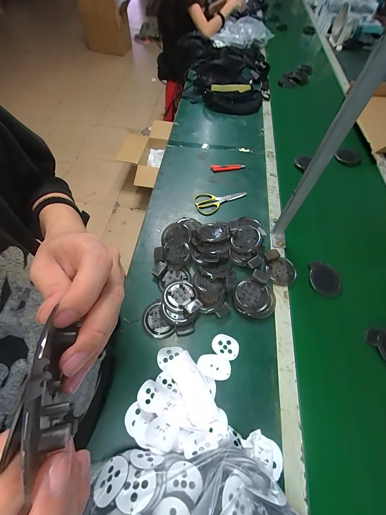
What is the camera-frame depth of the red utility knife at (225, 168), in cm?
82.2
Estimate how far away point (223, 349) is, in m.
0.49
